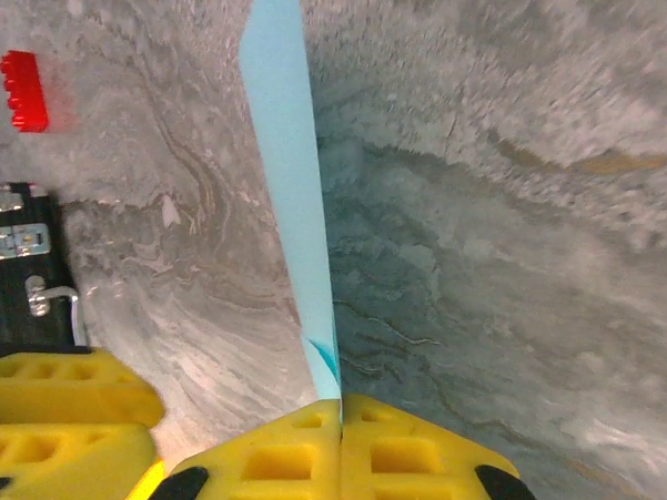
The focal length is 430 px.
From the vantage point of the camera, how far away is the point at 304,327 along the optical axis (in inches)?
6.71

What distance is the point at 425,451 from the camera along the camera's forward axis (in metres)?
0.070

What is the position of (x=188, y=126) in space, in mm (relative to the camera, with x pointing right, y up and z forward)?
(-71, 61, 213)

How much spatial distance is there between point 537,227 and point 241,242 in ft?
0.424

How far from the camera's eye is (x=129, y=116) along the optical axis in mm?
262

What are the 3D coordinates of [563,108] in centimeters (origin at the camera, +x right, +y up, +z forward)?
(5.0, 3.1, 9.4)

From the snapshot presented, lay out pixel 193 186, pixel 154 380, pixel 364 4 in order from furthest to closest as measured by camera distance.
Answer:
pixel 154 380 → pixel 193 186 → pixel 364 4

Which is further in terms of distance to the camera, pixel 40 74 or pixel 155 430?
pixel 40 74

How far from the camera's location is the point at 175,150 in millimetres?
226

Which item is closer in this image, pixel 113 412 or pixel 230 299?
pixel 113 412

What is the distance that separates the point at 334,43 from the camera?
13.8cm

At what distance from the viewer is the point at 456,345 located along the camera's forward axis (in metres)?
0.123

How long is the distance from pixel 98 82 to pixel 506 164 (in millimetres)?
288

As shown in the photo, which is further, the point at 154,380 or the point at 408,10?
the point at 154,380

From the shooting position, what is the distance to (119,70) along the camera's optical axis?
26.2 centimetres

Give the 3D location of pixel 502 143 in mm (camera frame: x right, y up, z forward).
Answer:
(41, 26, 105)

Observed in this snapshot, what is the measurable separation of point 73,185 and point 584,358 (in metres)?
0.397

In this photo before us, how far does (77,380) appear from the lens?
151mm

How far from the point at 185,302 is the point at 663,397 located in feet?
0.719

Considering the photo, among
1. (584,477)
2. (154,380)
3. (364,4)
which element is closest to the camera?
(584,477)

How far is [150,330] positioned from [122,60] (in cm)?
17.1

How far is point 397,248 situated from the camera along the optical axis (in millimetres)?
133

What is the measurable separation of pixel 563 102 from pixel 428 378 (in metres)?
0.084
